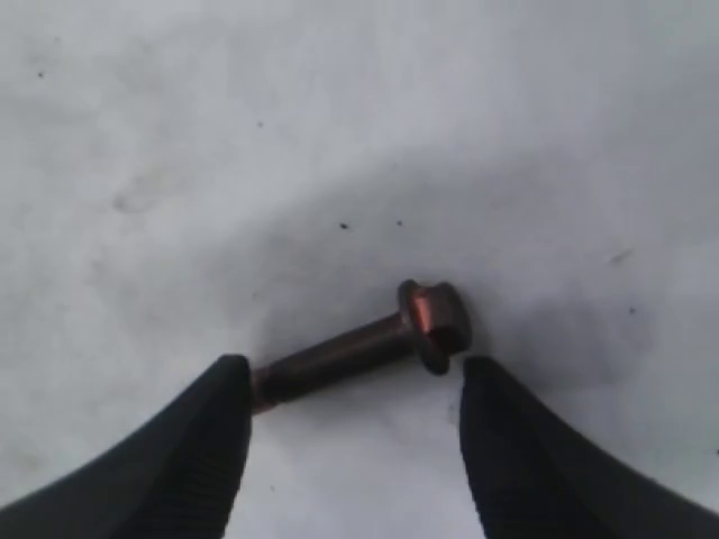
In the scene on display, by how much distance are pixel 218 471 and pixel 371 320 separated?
47 mm

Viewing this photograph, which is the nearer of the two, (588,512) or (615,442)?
(588,512)

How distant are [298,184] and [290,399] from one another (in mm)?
49

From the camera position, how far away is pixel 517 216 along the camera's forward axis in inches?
4.64

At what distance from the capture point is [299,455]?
5.48 inches

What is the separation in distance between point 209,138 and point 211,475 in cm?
6.8

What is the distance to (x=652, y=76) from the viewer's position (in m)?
0.108

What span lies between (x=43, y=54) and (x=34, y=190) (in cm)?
3.0

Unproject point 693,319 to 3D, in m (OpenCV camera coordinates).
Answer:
(0.072, 0.016, 0.120)

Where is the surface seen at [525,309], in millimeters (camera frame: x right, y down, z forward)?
(37, 14, 123)

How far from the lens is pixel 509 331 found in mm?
125

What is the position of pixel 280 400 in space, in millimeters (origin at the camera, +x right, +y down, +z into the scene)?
(-19, 36, 127)

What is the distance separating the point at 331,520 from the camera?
5.63 inches

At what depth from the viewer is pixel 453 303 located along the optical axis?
12.0 cm

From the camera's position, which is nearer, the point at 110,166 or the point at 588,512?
the point at 588,512

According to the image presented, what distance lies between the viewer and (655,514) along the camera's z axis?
2.58 inches

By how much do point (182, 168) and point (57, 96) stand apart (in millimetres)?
31

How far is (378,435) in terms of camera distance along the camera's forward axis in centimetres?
13.5

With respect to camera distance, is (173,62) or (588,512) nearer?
(588,512)

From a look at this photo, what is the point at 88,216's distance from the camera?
12.8 cm

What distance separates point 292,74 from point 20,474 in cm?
12.9
